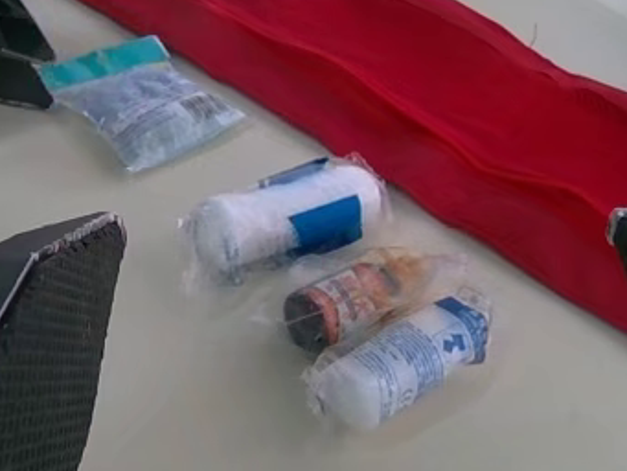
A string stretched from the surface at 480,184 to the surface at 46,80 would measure 24.1 cm.
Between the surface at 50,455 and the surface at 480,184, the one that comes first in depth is the surface at 50,455.
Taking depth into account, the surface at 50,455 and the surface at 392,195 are 30.6 cm apart.
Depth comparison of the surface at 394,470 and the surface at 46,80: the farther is the surface at 46,80.
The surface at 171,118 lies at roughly 37.6 cm from the camera.
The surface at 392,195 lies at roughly 37.0 cm from the camera.
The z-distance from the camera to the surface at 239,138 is 39.1 cm.
